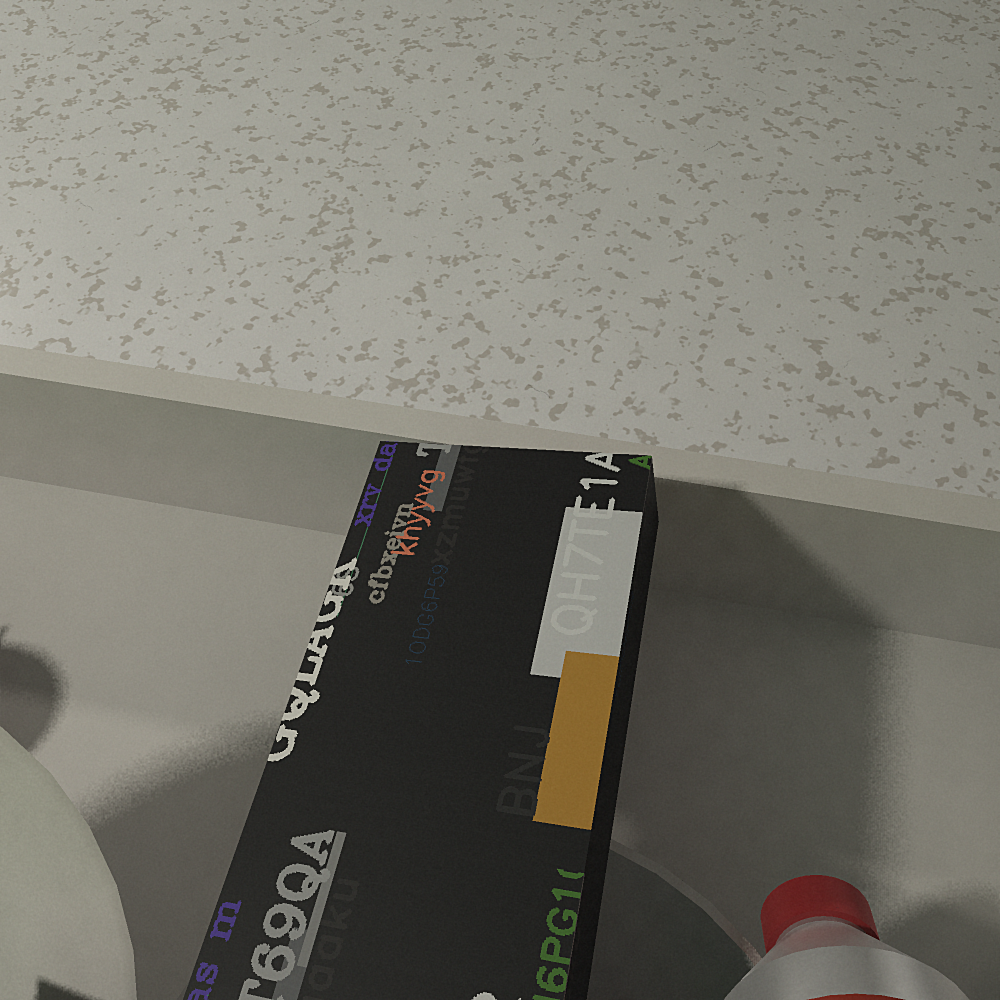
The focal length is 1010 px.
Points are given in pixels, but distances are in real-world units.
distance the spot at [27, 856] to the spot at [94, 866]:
2.0 cm
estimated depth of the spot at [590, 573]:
29.2 cm
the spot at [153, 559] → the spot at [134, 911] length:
14.0 cm
